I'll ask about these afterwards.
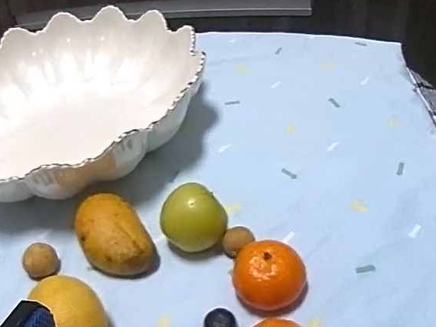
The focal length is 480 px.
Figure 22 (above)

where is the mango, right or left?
Left.
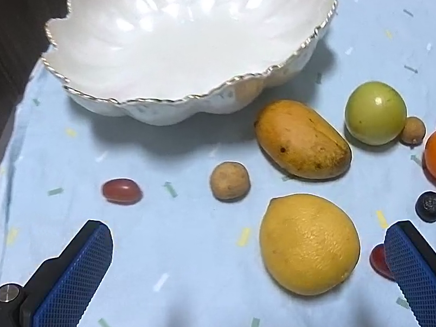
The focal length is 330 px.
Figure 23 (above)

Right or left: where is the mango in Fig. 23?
Right.
